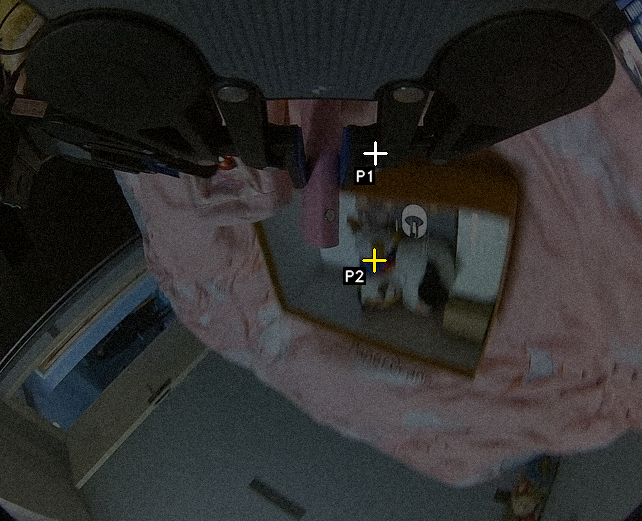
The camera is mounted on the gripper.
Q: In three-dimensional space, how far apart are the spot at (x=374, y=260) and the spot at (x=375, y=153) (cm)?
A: ~27.7 centimetres
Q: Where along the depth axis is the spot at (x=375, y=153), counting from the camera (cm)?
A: ~10.2 centimetres
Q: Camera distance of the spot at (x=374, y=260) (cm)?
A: ~37.2 centimetres
